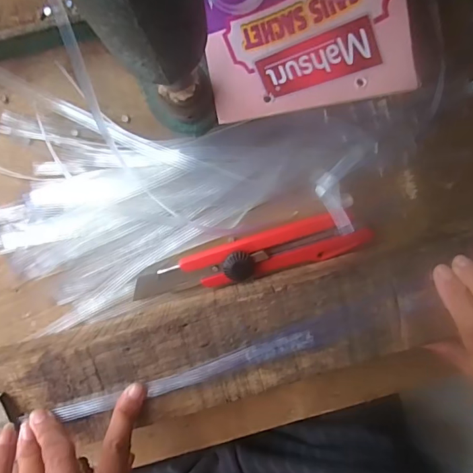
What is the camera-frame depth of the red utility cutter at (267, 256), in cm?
30.0
